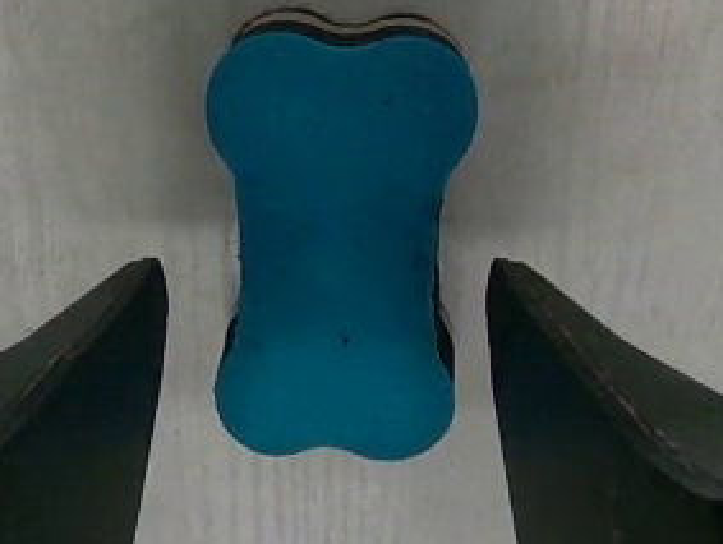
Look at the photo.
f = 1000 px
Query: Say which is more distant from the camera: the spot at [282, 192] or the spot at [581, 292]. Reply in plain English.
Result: As for the spot at [282, 192] and the spot at [581, 292], the farther away is the spot at [581, 292].
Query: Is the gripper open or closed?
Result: Open
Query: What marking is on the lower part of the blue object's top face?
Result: There is a small dark speck on it.
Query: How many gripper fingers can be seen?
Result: Two
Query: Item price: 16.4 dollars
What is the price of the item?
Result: 16.4 dollars
